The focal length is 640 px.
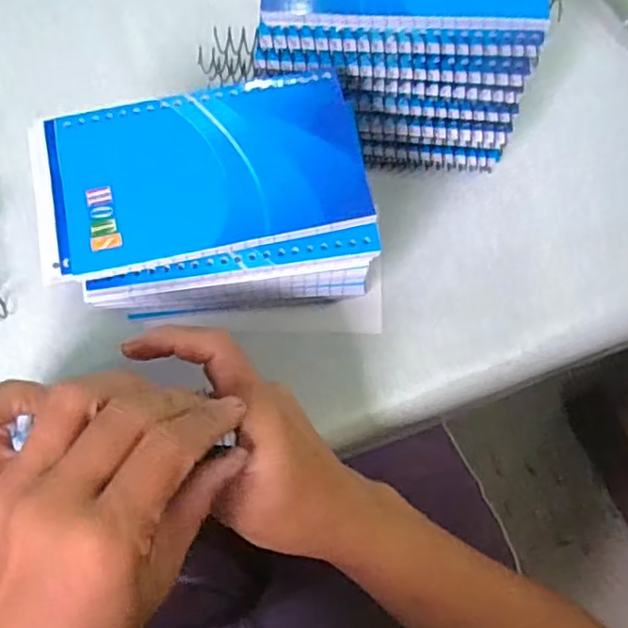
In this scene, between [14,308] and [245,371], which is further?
[14,308]

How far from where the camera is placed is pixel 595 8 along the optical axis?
1.355ft

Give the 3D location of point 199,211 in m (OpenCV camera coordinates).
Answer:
(-0.050, -0.044, 0.280)

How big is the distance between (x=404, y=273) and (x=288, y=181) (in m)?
0.106

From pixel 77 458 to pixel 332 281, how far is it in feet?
0.471

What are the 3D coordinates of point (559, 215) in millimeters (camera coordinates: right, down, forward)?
(139, -55, 374)

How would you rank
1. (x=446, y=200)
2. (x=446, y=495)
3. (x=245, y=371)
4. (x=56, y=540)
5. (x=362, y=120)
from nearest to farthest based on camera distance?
(x=56, y=540) < (x=245, y=371) < (x=362, y=120) < (x=446, y=200) < (x=446, y=495)

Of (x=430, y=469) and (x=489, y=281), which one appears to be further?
(x=430, y=469)

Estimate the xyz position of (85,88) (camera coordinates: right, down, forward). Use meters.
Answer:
(-0.143, -0.140, 0.404)

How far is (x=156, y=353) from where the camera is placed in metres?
0.265

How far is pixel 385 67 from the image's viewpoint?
1.028ft

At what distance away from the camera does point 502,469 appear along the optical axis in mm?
1137

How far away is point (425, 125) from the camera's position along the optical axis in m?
0.342

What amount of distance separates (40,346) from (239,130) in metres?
0.163

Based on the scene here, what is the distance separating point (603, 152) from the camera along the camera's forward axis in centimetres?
38.9

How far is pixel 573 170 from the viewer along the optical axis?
0.384 metres

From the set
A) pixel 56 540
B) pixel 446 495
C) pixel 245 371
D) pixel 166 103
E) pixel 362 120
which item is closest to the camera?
pixel 56 540

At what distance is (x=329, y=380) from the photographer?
34.0 centimetres

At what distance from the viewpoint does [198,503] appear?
9.35 inches

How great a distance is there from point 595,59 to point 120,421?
0.354 meters

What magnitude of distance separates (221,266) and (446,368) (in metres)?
0.134

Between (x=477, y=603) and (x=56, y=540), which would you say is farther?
(x=477, y=603)

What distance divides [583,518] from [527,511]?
89 millimetres
